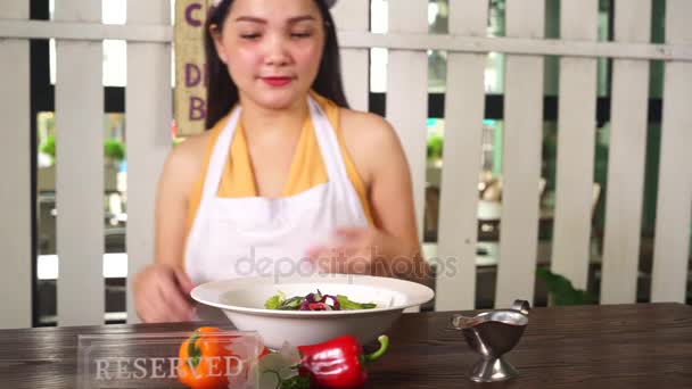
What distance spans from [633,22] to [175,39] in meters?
1.67

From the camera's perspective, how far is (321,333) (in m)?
1.19

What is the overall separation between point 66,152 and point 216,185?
482mm

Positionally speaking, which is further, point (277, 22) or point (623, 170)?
point (623, 170)

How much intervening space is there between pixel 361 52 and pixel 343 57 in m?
0.07

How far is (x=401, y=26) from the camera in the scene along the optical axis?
248cm

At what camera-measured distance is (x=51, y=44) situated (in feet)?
7.36

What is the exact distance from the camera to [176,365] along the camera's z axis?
0.94 metres

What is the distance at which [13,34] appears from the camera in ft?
7.25

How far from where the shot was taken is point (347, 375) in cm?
106

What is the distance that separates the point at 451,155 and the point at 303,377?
1657mm

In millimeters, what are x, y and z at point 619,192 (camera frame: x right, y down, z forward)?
(1039, -6, 2820)

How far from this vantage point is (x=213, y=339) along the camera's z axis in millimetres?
947

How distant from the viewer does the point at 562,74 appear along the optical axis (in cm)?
270

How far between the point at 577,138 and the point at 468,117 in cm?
46

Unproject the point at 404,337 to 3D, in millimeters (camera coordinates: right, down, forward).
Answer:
(112, 273, 1419)

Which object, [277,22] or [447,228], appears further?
[447,228]

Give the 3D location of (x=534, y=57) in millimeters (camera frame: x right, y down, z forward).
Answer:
(674, -491, 2658)

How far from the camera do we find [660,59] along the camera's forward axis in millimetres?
2789

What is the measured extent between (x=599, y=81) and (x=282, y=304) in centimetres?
198

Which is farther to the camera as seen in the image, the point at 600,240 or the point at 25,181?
the point at 600,240
